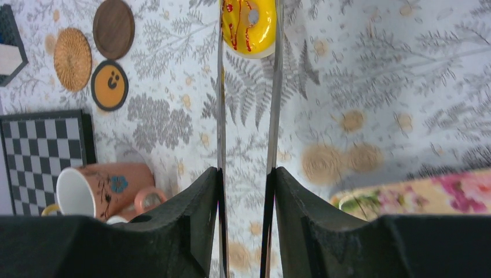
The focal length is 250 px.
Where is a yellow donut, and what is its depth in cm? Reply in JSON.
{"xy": [249, 36], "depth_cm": 17.8}
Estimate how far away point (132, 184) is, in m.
0.340
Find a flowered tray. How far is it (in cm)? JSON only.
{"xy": [452, 194], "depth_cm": 21.7}
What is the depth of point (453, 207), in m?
0.217
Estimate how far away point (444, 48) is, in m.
0.210
